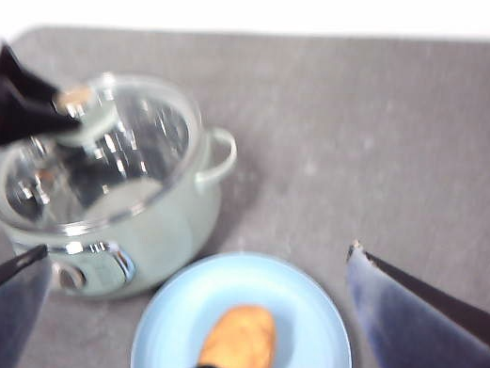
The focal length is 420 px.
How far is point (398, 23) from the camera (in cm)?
70.1
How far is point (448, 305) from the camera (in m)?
0.095
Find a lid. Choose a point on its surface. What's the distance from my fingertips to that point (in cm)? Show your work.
Where the fingertips would meet: pixel (199, 256), depth ≈ 13.4 cm
Lid: pixel (71, 183), depth ≈ 52.6 cm
Forward = object depth - fingertip depth = 52.6 - 13.4 = 39.2 cm
Right of the fingertips ≈ -16.0 cm
Down from the fingertips ≈ -1.5 cm
Distance = √(forward² + right² + down²) = √(39.2² + (-16.0)² + (-1.5)²) = 42.4 cm
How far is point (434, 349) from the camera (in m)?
0.092
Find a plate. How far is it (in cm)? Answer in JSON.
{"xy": [312, 359], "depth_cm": 39.2}
